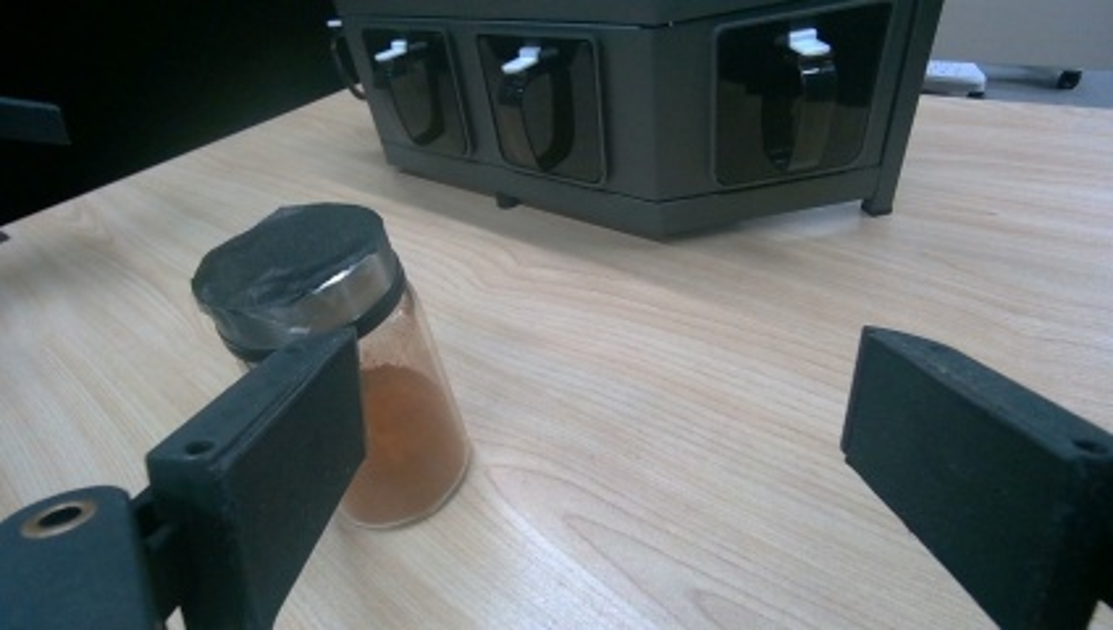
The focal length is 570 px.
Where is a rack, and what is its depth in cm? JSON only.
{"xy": [631, 106], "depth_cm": 28.6}
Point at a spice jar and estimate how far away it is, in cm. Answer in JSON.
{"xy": [410, 431], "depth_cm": 18.8}
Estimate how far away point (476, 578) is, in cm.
19.0
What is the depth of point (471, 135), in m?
0.381
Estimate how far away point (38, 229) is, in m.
0.498
